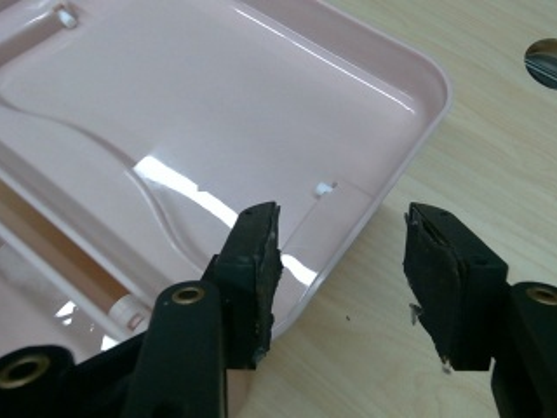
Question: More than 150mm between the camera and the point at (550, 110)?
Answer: Yes.

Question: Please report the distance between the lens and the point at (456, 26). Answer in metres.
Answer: Roughly 0.297m.

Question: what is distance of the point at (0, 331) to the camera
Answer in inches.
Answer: It's roughly 9.9in from the lens.

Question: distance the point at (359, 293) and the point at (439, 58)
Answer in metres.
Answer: 0.196m

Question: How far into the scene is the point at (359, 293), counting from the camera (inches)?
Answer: I'd estimate 9.3in.

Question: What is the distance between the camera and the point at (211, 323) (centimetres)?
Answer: Roughly 6.3cm from the viewpoint.

